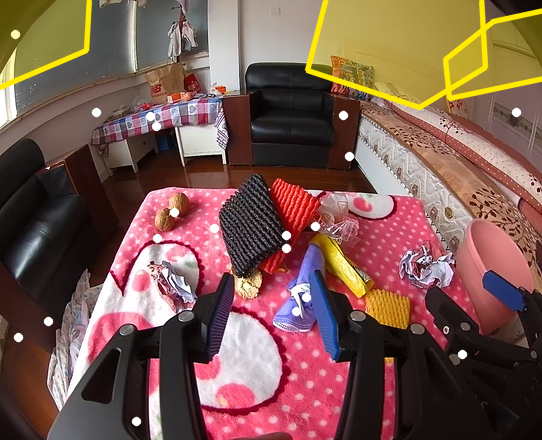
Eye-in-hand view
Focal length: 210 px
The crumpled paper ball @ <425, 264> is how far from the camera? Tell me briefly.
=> Roughly 21.0 cm.
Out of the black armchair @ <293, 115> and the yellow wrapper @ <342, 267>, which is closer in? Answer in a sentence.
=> The yellow wrapper is closer.
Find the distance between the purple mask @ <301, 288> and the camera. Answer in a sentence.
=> The camera is 19.9 cm from the purple mask @ <301, 288>.
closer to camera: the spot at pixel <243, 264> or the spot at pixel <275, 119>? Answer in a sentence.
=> The closer one is the spot at pixel <243, 264>.
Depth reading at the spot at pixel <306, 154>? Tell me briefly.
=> Roughly 139.9 cm from the viewpoint.
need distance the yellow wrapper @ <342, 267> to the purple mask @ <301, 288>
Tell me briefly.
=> roughly 5.5 cm
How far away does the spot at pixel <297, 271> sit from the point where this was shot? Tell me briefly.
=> 24.7 cm or so.
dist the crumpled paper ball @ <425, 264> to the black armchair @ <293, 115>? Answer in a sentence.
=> It's about 143.6 cm.
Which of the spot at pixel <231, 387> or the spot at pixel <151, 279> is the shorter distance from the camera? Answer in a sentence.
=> Pretty sure it's the spot at pixel <231, 387>.
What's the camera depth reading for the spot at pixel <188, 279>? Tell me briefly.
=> Somewhere near 23.5 cm.
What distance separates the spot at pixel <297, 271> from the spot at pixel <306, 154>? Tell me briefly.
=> Just about 128.9 cm.
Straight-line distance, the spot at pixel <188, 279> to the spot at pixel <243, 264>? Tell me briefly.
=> Looks like 8.2 cm.
